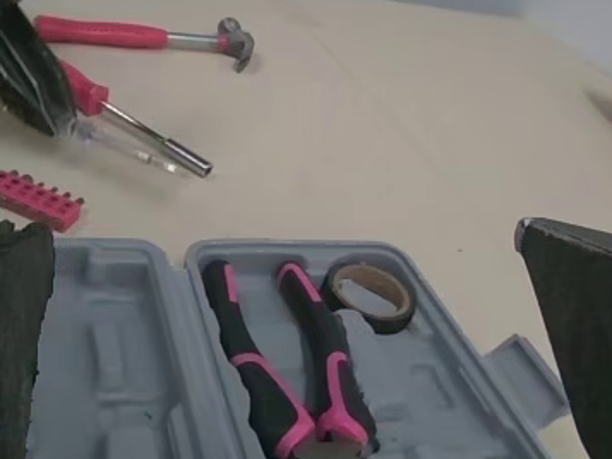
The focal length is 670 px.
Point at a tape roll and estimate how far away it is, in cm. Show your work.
Location: (390, 319)
Endpoints: (331, 273), (410, 318)
Size in the image = √((410 − 331)² + (318 − 273)²) = 91 px
Real size ≈ 4.2 cm
Depth = focal length × real size ÷ size in the image = 670 × 4.2 ÷ 91 = 30.9 cm
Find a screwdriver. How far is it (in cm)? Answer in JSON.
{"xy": [93, 96], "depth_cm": 40.7}
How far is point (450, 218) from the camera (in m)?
0.420
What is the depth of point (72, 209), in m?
0.324
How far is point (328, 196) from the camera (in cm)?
40.3
